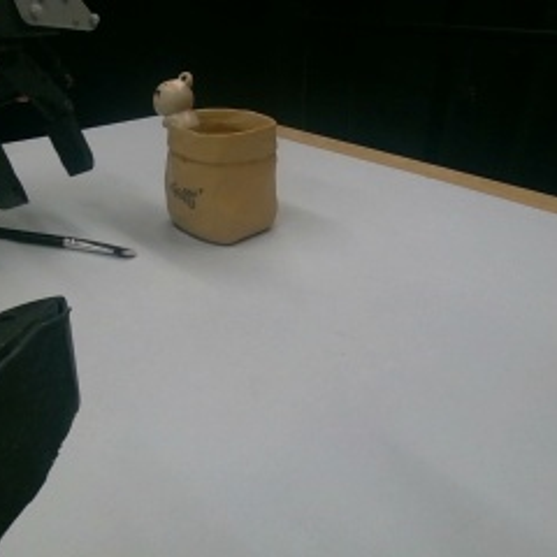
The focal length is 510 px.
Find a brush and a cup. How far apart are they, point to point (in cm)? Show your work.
Brush: at (42, 240), depth: about 34.8 cm
Cup: at (223, 175), depth: about 32.7 cm
Gap in the image plane: about 13.4 cm
Depth gap = 34.8 - 32.7 = 2.1 cm
Distance = sqrt(gap in the image plane^2 + depth gap^2) = sqrt(13.4^2 + 2.1^2) = 13.6 cm
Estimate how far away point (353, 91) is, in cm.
141.6
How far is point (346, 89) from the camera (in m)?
1.393
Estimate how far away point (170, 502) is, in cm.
17.7
